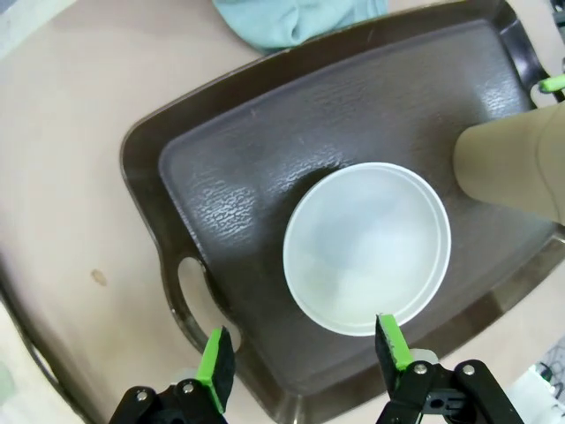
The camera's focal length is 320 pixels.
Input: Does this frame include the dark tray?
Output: yep
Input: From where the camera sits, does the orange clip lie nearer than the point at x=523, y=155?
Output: I don't see any orange clip in this image.
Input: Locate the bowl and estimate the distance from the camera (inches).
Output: x=366, y=248, 9 inches
